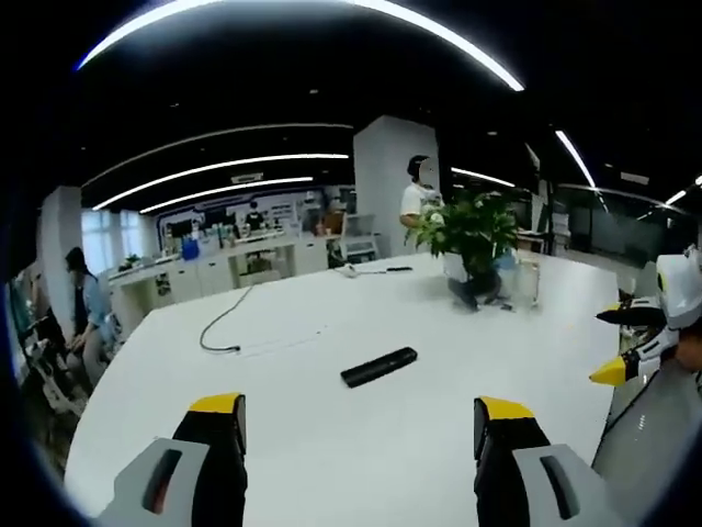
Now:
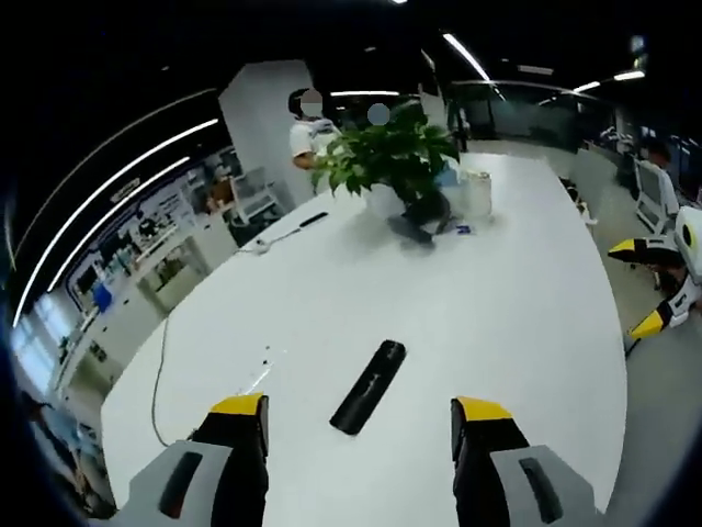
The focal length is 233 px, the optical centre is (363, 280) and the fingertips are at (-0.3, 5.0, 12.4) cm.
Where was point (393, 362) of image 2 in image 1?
[405, 360]
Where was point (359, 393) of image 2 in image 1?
[373, 367]
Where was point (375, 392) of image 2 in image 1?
[383, 370]
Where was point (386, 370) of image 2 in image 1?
[398, 362]
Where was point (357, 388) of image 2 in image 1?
[371, 363]
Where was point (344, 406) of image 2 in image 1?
[357, 370]
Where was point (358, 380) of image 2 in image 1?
[374, 360]
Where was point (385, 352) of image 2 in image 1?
[403, 353]
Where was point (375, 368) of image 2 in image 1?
[391, 359]
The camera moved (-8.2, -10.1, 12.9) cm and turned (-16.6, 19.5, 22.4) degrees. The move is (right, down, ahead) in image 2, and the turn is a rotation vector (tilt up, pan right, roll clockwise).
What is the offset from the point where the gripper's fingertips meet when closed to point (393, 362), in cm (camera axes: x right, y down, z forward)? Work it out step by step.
Match in image 1: (405, 360)
Lens distortion: small
Corrected for the turn = (405, 360) rotated by (16.6, -19.5, -22.4) degrees = (339, 284)
Parallax in y = 284 − 362 = -78 px
Pixels from centre = 284 − 280 = 4 px
Depth = (focal length × move down − pixels from centre × move ahead) ÷ parallax = (233 × (-10.1) − 4 × 12.9) ÷ (-78) = (-2353.3 − 51.6) ÷ (-78) = -2404.9 ÷ (-78) = 30.8 cm
Right of the camera ≈ 4.2 cm
Down from the camera ≈ 11.4 cm
Offset = (right, down, depth) − fingertips = (4.2, 11.4, 30.8) − (-0.3, 5.0, 12.4) = (4.5, 6.4, 18.4) cm
Between the fingers? no
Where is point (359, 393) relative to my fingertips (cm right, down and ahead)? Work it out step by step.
Match in image 1: (373, 367)
Lens distortion: small
Corrected for the turn = (373, 367) rotated by (16.6, -19.5, -22.4) degrees = (314, 303)
Parallax in y = 303 − 393 = -90 px
Pixels from centre = 303 − 280 = 23 px
Depth = (focal length × move down − pixels from centre × move ahead) ÷ parallax = (233 × (-10.1) − 23 × 12.9) ÷ (-90) = (-2353.3 − 296.7) ÷ (-90) = -2650 ÷ (-90) = 29.4 cm
Right of the camera ≈ -0.5 cm
Down from the camera ≈ 15.5 cm
Offset = (right, down, depth) − fingertips = (-0.5, 15.5, 29.4) − (-0.3, 5.0, 12.4) = (-0.2, 10.5, 17.0) cm
Between the fingers? no
